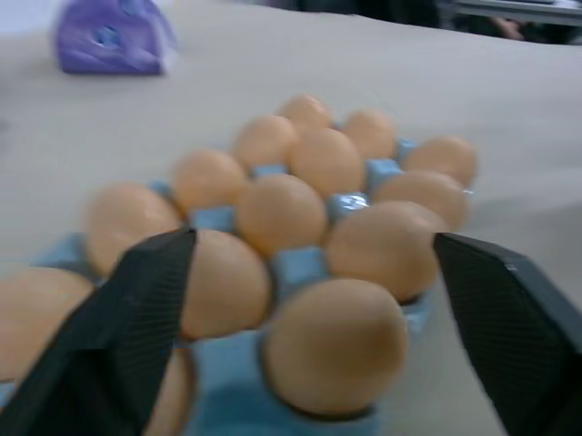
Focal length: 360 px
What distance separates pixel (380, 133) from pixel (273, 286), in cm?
14.0 cm

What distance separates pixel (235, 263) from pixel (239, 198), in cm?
4.3 cm

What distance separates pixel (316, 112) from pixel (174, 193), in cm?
11.4 cm

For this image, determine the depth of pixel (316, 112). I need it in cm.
23.5 cm

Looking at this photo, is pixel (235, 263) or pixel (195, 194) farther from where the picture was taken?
pixel (195, 194)

